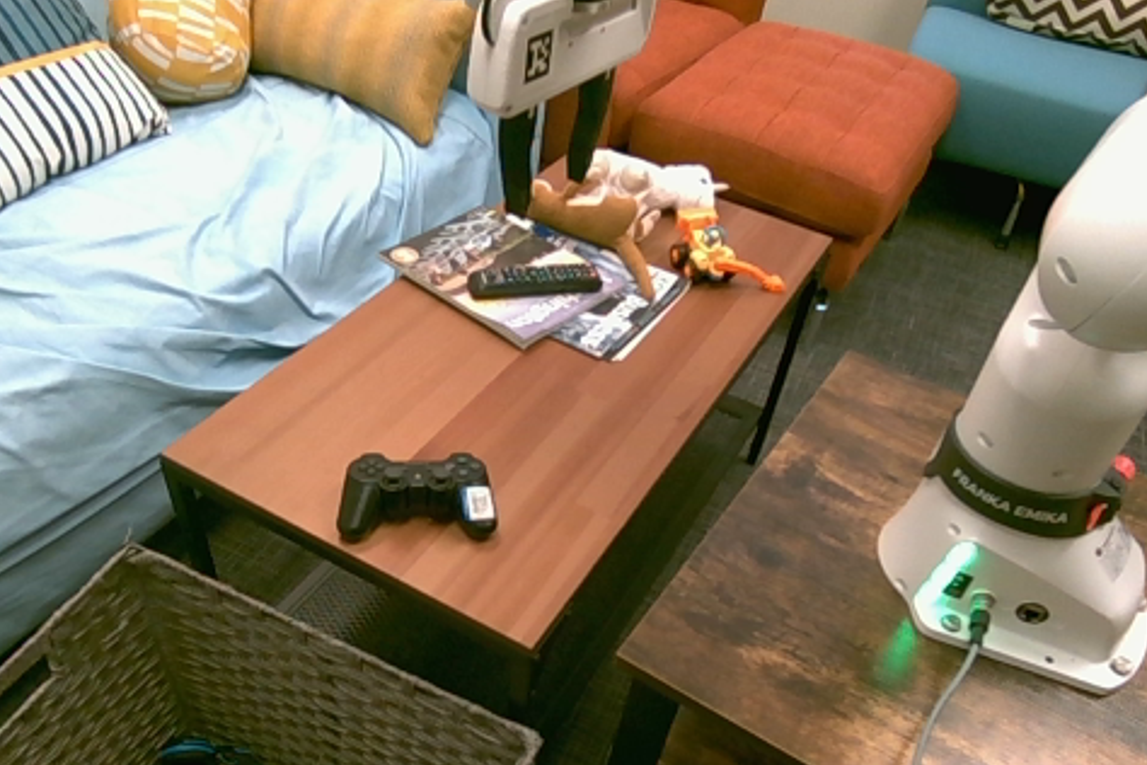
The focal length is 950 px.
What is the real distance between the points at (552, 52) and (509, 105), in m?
0.06
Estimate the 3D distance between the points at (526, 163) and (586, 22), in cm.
10.7
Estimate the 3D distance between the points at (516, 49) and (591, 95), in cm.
14.9
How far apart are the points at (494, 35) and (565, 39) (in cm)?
7.0
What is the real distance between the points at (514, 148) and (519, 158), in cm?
0.8
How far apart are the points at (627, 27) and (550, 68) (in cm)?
10.6
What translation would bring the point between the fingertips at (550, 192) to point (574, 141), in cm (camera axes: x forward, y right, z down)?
0.4, 2.1, -4.5
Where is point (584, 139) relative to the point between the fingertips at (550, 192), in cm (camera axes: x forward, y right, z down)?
-0.3, 2.9, -4.4
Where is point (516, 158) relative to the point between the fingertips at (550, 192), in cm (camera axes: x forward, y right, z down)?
-7.0, -2.7, -0.2
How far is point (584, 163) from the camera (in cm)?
81.6
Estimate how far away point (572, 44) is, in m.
0.69
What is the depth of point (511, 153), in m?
0.73
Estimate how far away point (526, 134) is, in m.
0.71
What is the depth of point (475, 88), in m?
0.67
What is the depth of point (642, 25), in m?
0.76
